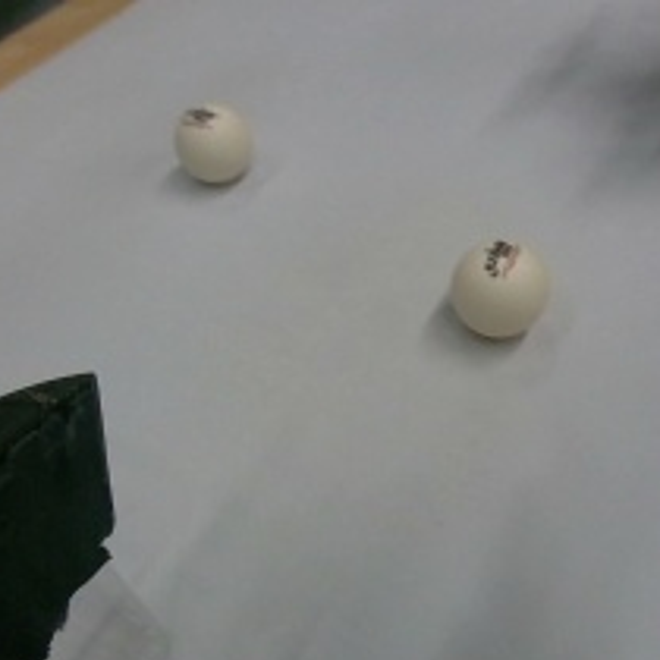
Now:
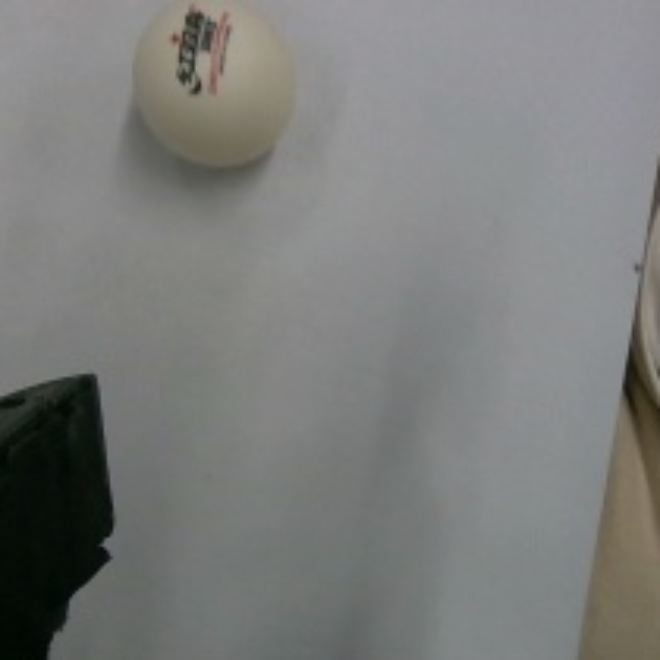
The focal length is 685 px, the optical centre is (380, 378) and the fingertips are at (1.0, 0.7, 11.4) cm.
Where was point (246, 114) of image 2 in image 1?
[517, 302]
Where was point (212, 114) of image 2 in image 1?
[498, 291]
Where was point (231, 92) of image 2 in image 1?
[514, 282]
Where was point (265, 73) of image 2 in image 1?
[534, 283]
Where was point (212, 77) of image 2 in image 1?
[505, 269]
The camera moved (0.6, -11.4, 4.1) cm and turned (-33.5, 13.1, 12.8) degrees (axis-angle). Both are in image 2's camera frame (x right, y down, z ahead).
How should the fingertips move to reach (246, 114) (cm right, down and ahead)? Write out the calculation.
Same point in image 1: (517, 302)
Lens distortion: small
Corrected for the turn = (517, 302) rotated by (33.5, -13.1, -12.8) degrees = (291, -206)
Shift in y = -206 - 114 = -320 px
Pixels from centre = -206 - 378 = -584 px
Depth = (focal length * move down - pixels from centre * move ahead) / shift = (685 * (-11.4) - (-584) * 4.1) / (-320) = (-7809 - (-2394.4)) / (-320) = -5414.6 / (-320) = 16.9 cm
Right of the camera = (x - centre x) * depth / focal length = (246 - 380) * 16.9 / 685 = -3.3 cm
Down from the camera = (y - centre y) * depth / focal length = (114 - 378) * 16.9 / 685 = -6.5 cm
Offset = (right, down, depth) - fingertips = (-3.3, -6.5, 16.9) - (1.0, 0.7, 11.4) = (-4.3, -7.2, 5.5) cm
If I closed now, would that point be between the fingertips? no
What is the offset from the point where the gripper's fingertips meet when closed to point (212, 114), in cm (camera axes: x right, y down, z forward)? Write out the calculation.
Same point in image 1: (498, 291)
Lens distortion: small
Corrected for the turn = (498, 291) rotated by (33.5, -13.1, -12.8) degrees = (264, -221)
Shift in y = -221 - 114 = -335 px
Pixels from centre = -221 - 378 = -599 px
Depth = (focal length * move down - pixels from centre * move ahead) / shift = (685 * (-11.4) - (-599) * 4.1) / (-335) = (-7809 - (-2455.9)) / (-335) = -5353.1 / (-335) = 16.0 cm
Right of the camera = (x - centre x) * depth / focal length = (212 - 380) * 16.0 / 685 = -3.9 cm
Down from the camera = (y - centre y) * depth / focal length = (114 - 378) * 16.0 / 685 = -6.2 cm
Offset = (right, down, depth) - fingertips = (-3.9, -6.2, 16.0) - (1.0, 0.7, 11.4) = (-4.9, -6.9, 4.6) cm
If I closed now, would that point be between the fingertips? no
